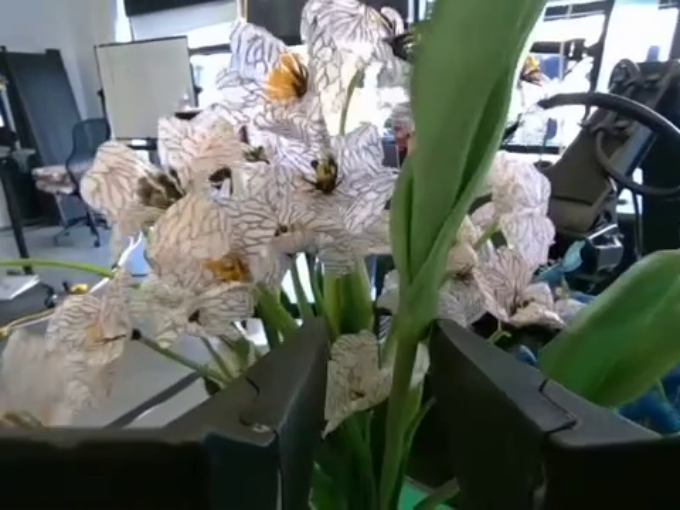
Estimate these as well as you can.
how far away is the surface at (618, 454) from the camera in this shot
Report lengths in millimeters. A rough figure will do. 45 millimeters from the camera.
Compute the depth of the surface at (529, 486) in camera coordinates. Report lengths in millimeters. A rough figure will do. Depth: 62 millimeters.
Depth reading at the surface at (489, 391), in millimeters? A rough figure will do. Looks like 73 millimeters.
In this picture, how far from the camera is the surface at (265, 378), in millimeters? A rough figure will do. 73 millimeters, roughly.
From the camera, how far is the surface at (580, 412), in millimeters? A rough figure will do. 64 millimeters from the camera.
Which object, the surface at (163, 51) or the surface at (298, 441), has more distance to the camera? The surface at (163, 51), it's more distant.
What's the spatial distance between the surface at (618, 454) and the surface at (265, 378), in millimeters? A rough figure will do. Close to 48 millimeters.
